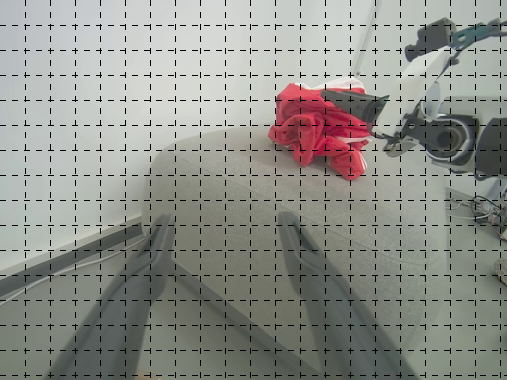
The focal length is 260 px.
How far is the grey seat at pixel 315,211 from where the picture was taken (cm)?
38.3
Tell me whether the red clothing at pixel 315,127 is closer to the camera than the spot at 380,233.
no
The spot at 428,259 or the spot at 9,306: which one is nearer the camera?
spot at 428,259
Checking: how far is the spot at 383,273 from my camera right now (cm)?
33.0
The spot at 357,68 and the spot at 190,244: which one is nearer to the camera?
spot at 190,244
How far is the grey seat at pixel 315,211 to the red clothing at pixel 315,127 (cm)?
15.3
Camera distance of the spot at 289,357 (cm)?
43.0
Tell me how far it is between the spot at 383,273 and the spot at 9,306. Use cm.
69.2
